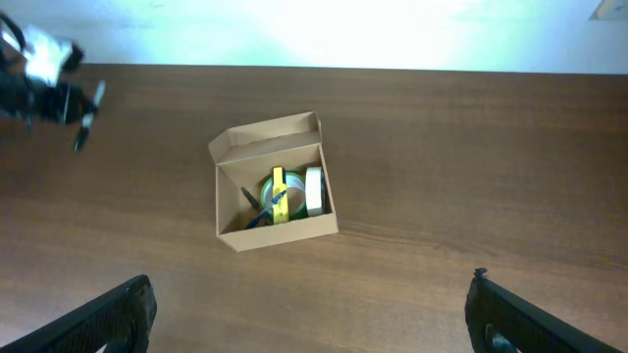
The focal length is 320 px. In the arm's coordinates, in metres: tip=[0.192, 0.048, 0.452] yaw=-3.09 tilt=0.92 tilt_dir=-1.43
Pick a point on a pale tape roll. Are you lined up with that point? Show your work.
Pale tape roll: pixel (315, 177)
Where the gripper would land if it went straight down: (347, 335)
Offset right in the image ≈ -0.041 m
Offset up in the image ≈ 0.238 m
Image right, in the arm's axes = (cos(yaw), sin(yaw)) = (cos(-3.09), sin(-3.09)) = (-0.999, -0.052)
Image up, in the arm's axes = (-sin(yaw), cos(yaw)) = (0.052, -0.999)
Move = offset right × image right + offset up × image up = -0.041 × (-0.999, -0.052) + 0.238 × (0.052, -0.999) = (0.053, -0.236) m
Goal = tip + move = (0.192, 0.048) + (0.053, -0.236) = (0.245, -0.188) m
Length of the move = √(0.053² + (-0.236)²) = 0.242 m
Lined up (within 0.02 m)? 0.242 ≥ 0.02, so no
